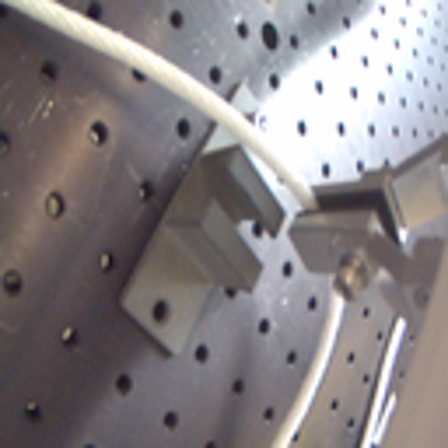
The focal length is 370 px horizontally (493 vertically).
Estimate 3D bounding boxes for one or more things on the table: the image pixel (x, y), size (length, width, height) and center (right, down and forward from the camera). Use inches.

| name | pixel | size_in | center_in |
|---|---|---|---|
| gray metal bracket | [197, 246] | [2.6, 1.2, 1.1] | [-0.2, 0.2, 5.3] |

